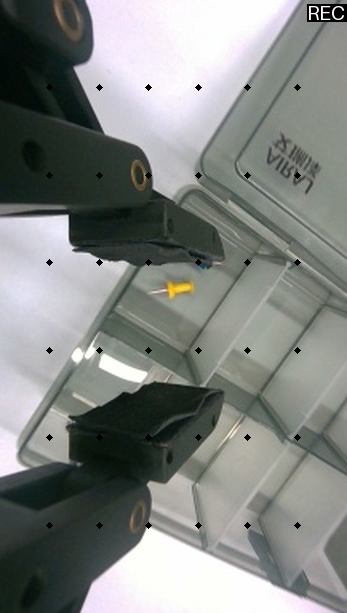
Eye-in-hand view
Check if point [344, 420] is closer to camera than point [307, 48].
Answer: No.
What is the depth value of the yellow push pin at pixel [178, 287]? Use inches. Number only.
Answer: 6.7
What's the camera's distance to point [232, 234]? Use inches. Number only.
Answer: 6.7
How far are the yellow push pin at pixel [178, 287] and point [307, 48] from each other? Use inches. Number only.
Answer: 4.9
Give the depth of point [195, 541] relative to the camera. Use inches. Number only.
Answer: 6.4
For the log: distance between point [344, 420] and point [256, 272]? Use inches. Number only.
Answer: 4.1
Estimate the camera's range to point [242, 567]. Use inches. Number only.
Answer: 6.5
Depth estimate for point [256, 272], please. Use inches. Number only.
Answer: 6.2
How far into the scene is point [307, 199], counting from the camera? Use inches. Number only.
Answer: 6.0
